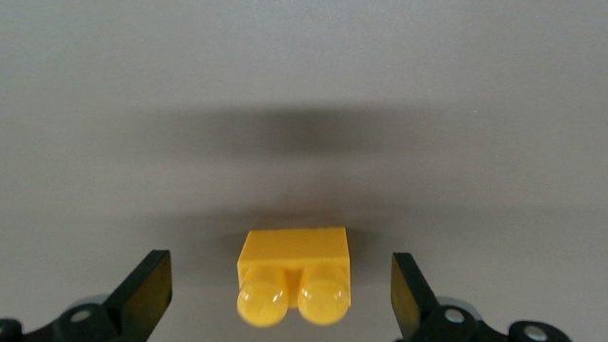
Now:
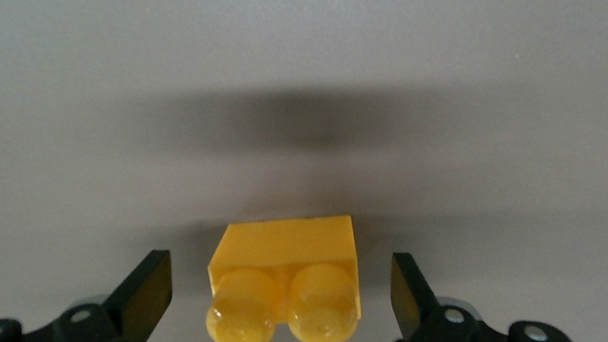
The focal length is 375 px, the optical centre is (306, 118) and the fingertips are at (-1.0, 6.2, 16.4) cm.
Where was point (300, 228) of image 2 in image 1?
[306, 236]
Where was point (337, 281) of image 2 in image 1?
[334, 276]
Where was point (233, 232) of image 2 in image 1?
[254, 237]
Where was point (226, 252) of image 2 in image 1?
[250, 252]
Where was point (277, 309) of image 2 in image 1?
[289, 296]
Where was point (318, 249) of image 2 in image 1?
[320, 252]
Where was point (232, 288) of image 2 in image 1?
[256, 279]
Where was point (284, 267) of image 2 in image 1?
[294, 265]
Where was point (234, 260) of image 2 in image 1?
[256, 258]
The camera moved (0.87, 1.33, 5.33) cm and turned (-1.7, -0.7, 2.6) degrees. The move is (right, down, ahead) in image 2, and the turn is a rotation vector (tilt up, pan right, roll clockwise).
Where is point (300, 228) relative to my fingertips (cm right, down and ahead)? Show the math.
Match in image 1: (306, 236)
Lens distortion: small
Without the rotation = (306, 236) rotated by (1.7, 0.7, -2.6) degrees = (316, 224)
Shift in x = 316 - 300 = 16 px
Pixels from centre = 316 - 306 = 10 px
Depth = (focal length * move right - pixels from centre * move ahead) / shift = (375 * 0.87 - 10 * 5.33) / 16 = (326.25 - 53.3) / 16 = 272.95 / 16 = 17.1 cm
Right of the camera = (x - centre x) * depth / focal length = (300 - 306) * 17.1 / 375 = -0.3 cm
Down from the camera = (y - centre y) * depth / focal length = (228 - 118) * 17.1 / 375 = 5.0 cm
Offset = (right, down, depth) - fingertips = (-0.3, 5.0, 17.1) - (-1.0, 6.2, 16.4) = (0.7, -1.2, 0.7) cm
Between the fingers? maybe
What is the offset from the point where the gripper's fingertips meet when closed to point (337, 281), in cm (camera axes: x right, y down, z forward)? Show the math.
Match in image 1: (334, 276)
Lens distortion: small
Without the rotation = (334, 276) rotated by (1.7, 0.7, -2.6) degrees = (345, 262)
Shift in y = 262 - 281 = -19 px
Pixels from centre = 262 - 118 = 144 px
Depth = (focal length * move down - pixels from centre * move ahead) / shift = (375 * 1.33 - 144 * 5.33) / (-19) = (498.75 - 767.52) / (-19) = -268.77 / (-19) = 14.1 cm
Right of the camera = (x - centre x) * depth / focal length = (337 - 306) * 14.1 / 375 = 1.2 cm
Down from the camera = (y - centre y) * depth / focal length = (281 - 118) * 14.1 / 375 = 6.1 cm
Offset = (right, down, depth) - fingertips = (1.2, 6.1, 14.1) - (-1.0, 6.2, 16.4) = (2.2, -0.1, -2.3) cm
Between the fingers? maybe
